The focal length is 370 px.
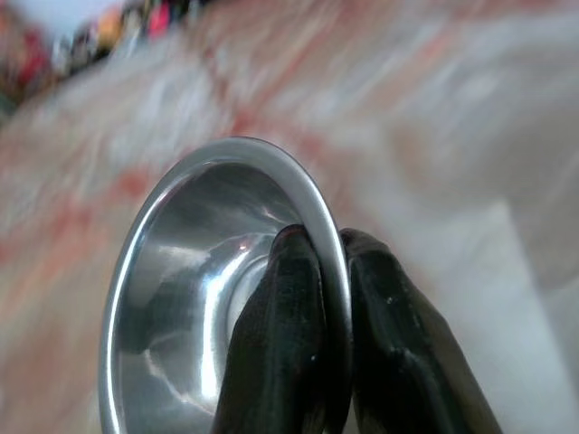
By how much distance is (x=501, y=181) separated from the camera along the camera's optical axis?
0.173 metres

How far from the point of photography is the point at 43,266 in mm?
336

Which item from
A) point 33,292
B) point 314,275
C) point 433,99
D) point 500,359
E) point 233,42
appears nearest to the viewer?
point 314,275

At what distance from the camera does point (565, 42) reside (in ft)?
0.679

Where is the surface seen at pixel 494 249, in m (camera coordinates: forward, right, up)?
(0.156, 0.089, -0.016)

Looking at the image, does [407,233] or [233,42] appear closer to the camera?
[407,233]

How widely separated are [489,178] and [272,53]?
0.275 m

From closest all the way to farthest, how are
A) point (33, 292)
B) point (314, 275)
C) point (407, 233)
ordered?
point (314, 275)
point (407, 233)
point (33, 292)

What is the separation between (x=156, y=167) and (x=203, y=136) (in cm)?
5.5

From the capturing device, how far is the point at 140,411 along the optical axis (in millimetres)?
125

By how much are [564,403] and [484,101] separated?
15.8 cm

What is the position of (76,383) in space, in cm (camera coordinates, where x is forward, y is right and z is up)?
(22.5, -13.2, -10.8)

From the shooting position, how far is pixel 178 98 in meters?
0.424

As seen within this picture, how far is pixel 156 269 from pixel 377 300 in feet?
0.354

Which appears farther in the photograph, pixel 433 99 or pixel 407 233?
pixel 433 99

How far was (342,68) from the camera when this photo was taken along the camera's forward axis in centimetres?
30.0

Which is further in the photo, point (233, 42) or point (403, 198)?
point (233, 42)

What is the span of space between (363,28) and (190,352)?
0.302m

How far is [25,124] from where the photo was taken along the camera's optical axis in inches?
30.25

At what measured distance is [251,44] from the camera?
16.56 inches

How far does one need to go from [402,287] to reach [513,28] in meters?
0.249

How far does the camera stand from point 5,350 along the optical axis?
11.19 inches

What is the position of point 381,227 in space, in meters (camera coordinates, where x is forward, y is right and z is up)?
(0.189, 0.048, -0.008)
